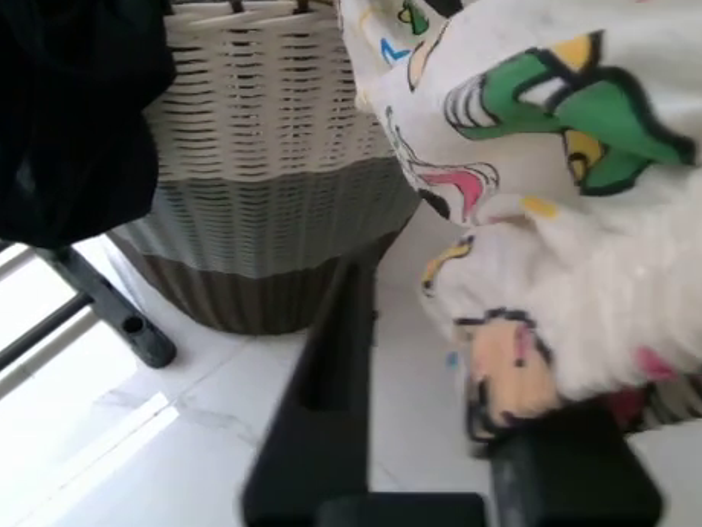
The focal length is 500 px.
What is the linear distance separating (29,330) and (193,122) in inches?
16.91

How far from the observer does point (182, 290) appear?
1.939ft

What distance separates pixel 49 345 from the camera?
2.086 feet

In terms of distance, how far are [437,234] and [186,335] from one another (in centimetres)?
40.5

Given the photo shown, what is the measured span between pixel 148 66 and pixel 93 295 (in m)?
0.467

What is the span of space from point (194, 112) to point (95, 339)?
42.8cm

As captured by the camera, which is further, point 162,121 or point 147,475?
point 147,475

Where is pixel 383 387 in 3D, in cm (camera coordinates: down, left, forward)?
(16.8, -4.5, 66.8)

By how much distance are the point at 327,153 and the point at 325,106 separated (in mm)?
52

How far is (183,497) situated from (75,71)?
0.489 meters

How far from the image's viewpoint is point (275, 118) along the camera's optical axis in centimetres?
36.5

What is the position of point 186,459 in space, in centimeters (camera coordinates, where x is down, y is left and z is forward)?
(23.3, 19.5, 59.6)

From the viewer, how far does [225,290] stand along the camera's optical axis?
1.926ft

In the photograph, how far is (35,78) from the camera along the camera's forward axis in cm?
25.5

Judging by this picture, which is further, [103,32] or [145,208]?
[145,208]

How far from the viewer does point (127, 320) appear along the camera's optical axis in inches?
25.21

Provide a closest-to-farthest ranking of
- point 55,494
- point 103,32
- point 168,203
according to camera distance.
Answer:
point 103,32, point 168,203, point 55,494

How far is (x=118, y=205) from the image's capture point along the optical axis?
0.339m

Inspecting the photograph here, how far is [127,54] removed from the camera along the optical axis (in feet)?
0.854

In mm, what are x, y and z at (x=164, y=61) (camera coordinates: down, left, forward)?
(-108, 100, 271)

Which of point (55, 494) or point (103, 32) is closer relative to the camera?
point (103, 32)

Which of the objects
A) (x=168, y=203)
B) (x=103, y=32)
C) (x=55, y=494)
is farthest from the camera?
(x=55, y=494)

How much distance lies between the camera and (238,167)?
15.73 inches
